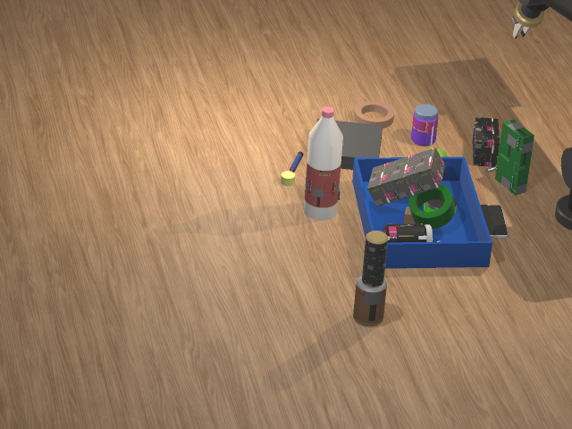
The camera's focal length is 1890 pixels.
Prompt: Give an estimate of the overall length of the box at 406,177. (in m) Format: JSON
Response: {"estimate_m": 0.21}

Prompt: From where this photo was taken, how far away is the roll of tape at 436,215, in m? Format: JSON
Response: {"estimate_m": 4.84}

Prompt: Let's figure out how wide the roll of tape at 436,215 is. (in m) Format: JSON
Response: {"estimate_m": 0.11}

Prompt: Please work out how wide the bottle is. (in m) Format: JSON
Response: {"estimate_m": 0.08}

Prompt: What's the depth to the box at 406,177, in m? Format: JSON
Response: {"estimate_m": 4.85}

